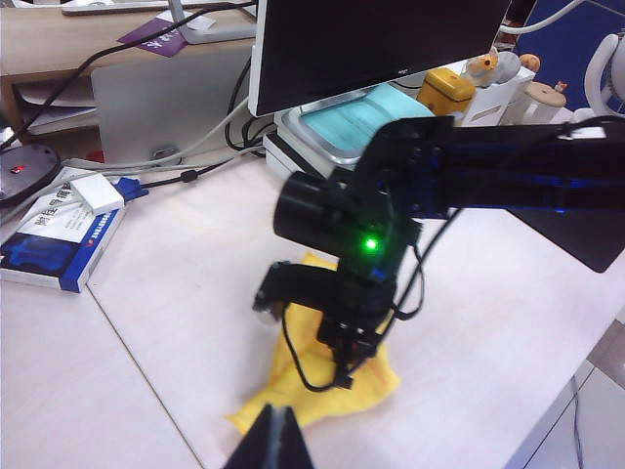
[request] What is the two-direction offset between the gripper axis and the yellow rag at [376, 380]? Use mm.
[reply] right: 64 millimeters and down: 274 millimeters
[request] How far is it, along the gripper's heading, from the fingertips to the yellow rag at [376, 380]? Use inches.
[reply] approximately 10.4 inches
